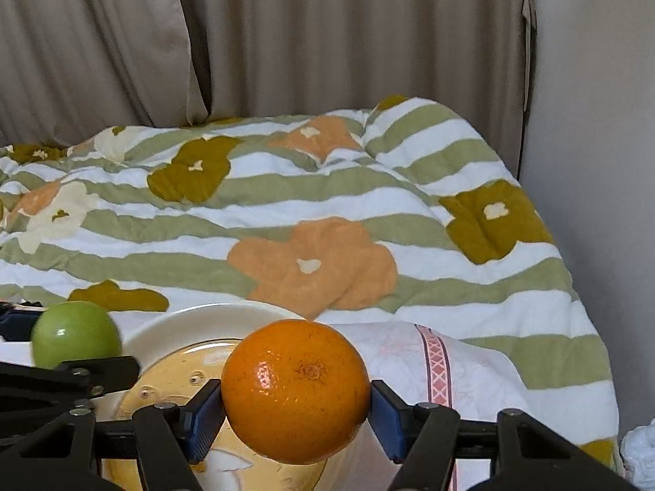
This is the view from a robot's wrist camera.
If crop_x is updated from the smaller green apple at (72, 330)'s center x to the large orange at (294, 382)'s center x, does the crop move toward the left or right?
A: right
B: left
A
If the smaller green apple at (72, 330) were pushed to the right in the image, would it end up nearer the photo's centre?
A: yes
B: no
A
